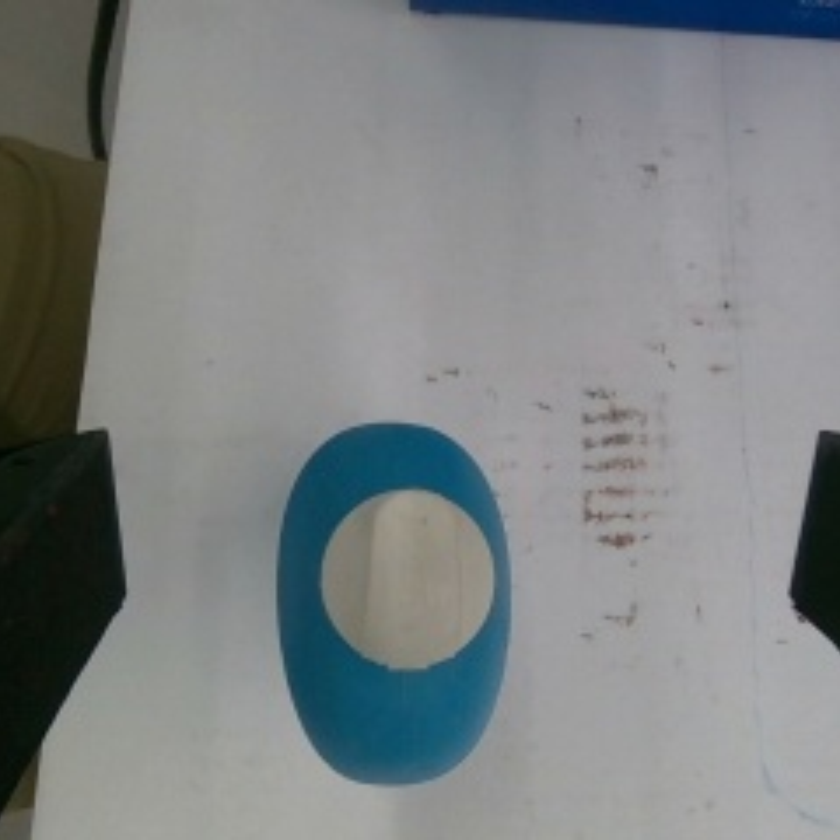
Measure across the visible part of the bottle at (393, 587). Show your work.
Physical span ≈ 8.2 cm
Edges: (393, 425), (393, 782)
Span in pixels = 782 - 425 = 357 px
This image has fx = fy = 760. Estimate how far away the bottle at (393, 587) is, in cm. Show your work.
Distance = focal length * physical span / span in pixels = 760 * 8.2 / 357 = 17.5 cm
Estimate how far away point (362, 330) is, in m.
0.347
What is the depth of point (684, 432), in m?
0.349
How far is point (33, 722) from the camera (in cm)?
7.4
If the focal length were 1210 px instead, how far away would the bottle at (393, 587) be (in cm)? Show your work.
Distance = focal length * physical span / span in pixels = 1210 * 8.2 / 357 = 27.8 cm
